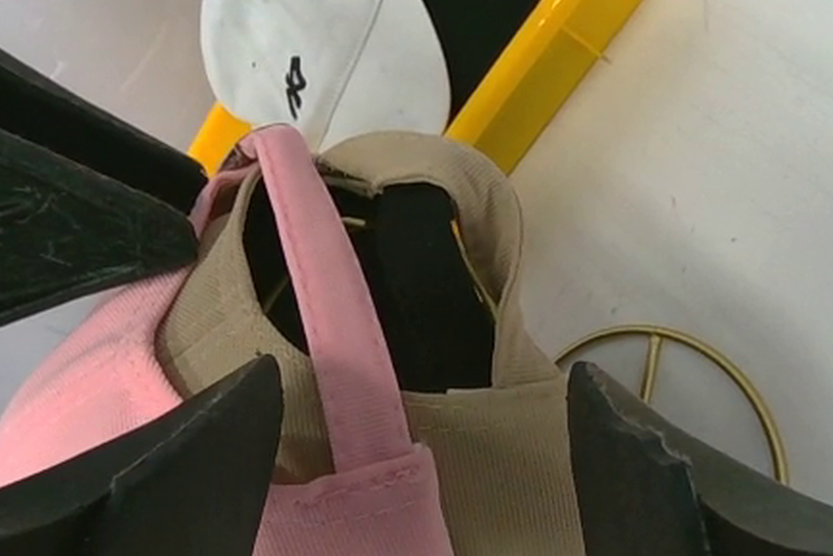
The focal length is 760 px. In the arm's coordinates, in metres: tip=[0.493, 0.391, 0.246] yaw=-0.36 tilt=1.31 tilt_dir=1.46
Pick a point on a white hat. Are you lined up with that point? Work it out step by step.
White hat: at (320, 39)
Where the gripper would land if it went straight down: (477, 389)
Gap right in the image: about -0.202 m
Gap up in the image: about 0.244 m
Image right, in the arm's axes = (cos(yaw), sin(yaw)) = (cos(-0.36), sin(-0.36)) = (0.936, -0.352)
Image up, in the arm's axes = (-sin(yaw), cos(yaw)) = (0.352, 0.936)
Move = gap right * image right + gap up * image up = -0.202 * (0.936, -0.352) + 0.244 * (0.352, 0.936) = (-0.103, 0.299) m
Target = tip + move = (0.493, 0.391) + (-0.103, 0.299) = (0.390, 0.690) m
Length of the move = sqrt((-0.103)^2 + 0.299^2) = 0.316 m
Lined up (within 0.02 m)? 0.316 >= 0.02, so no
